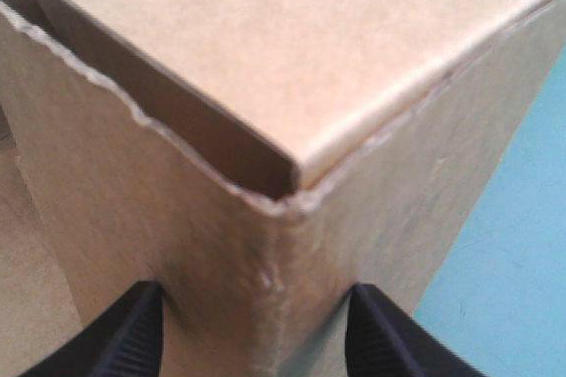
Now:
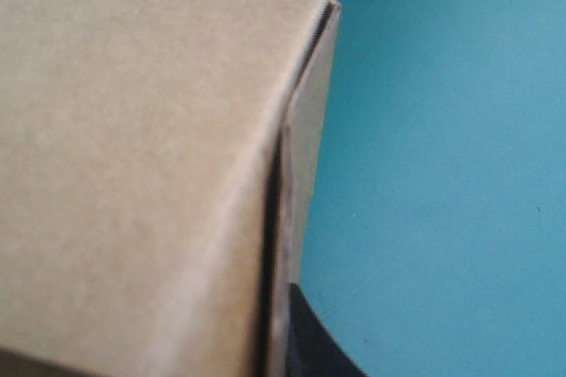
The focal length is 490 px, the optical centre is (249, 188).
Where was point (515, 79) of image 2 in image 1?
out of view
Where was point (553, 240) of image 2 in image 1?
out of view
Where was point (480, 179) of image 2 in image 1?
out of view
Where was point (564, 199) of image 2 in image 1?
out of view
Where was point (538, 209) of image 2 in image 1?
out of view
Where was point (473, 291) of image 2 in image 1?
out of view
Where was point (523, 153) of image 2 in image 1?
out of view
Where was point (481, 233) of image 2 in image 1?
out of view
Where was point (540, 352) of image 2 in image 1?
out of view
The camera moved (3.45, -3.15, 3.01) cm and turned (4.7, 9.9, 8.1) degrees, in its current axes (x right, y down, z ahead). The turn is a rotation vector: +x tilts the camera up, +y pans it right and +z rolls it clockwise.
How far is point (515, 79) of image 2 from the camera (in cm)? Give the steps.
In image 1: out of view, so can't triangulate
Depth by eye ≈ 31.6 cm
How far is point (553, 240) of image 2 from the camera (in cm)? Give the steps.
In image 1: out of view, so can't triangulate
Depth by eye ≈ 25.9 cm
